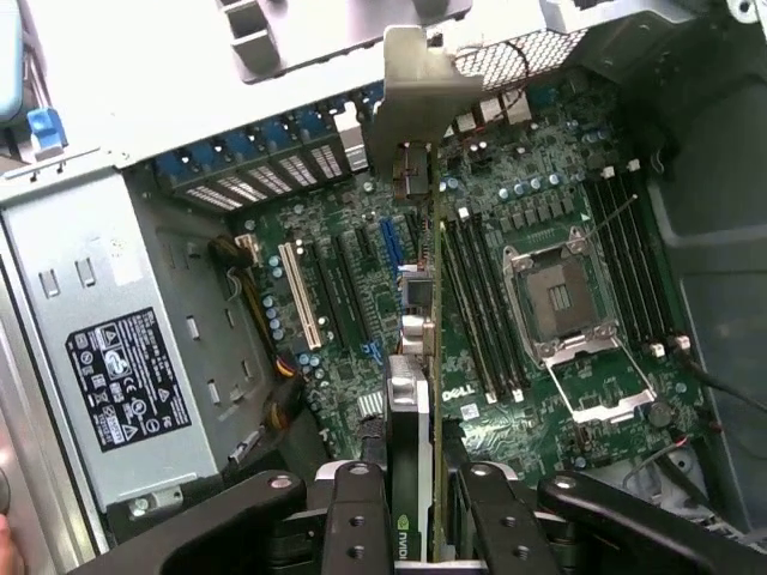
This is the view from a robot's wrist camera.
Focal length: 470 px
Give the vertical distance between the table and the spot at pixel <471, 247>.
~1.8 centimeters
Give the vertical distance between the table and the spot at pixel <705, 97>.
~10.0 centimeters
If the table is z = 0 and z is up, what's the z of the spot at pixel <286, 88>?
~16.7 centimeters
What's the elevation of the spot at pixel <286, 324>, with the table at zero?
~2.1 centimeters
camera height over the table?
~39.9 centimeters
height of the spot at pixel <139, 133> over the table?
~16.8 centimeters
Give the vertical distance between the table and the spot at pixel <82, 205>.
~16.4 centimeters
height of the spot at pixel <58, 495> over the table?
~0.0 centimeters
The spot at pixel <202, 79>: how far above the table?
~0.0 centimeters
